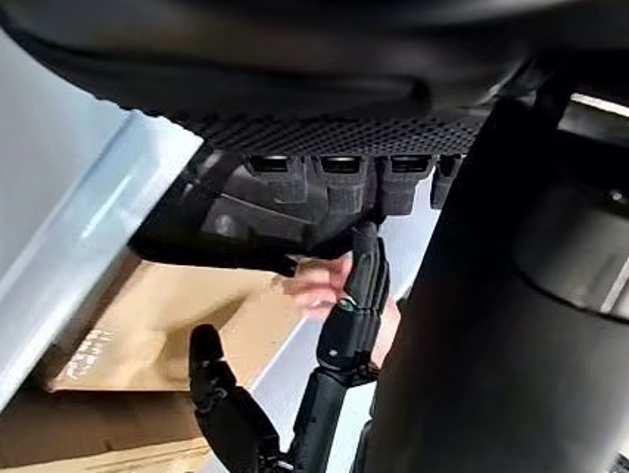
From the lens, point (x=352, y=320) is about 28 centimeters away.
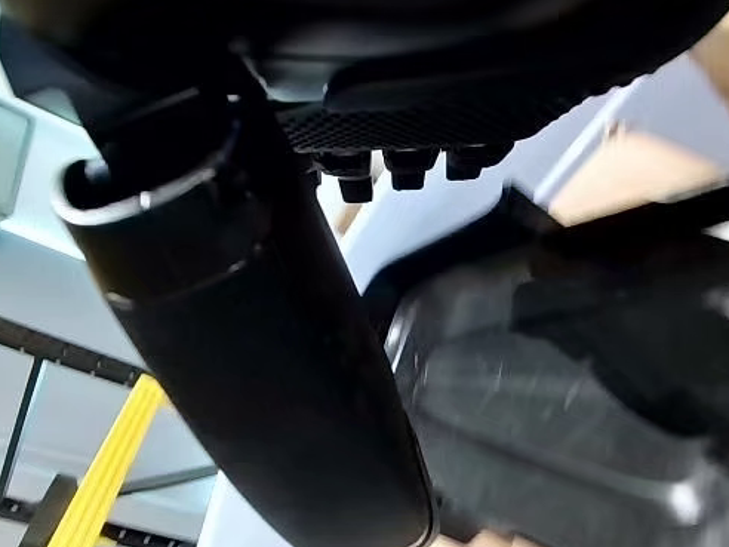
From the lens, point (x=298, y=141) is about 7 centimeters away.
